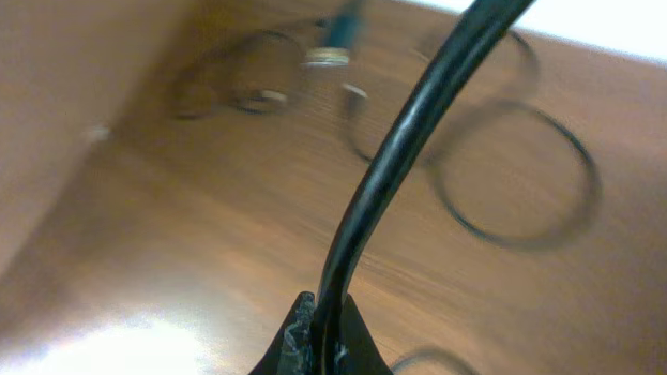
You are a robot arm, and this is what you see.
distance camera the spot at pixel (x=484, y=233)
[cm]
approximately 41.9 cm
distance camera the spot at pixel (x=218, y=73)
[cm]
approximately 58.2 cm
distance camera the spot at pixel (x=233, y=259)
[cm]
approximately 46.8 cm
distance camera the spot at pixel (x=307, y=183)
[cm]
approximately 48.5 cm
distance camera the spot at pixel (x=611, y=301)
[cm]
approximately 37.1 cm
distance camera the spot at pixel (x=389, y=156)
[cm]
approximately 6.6 cm
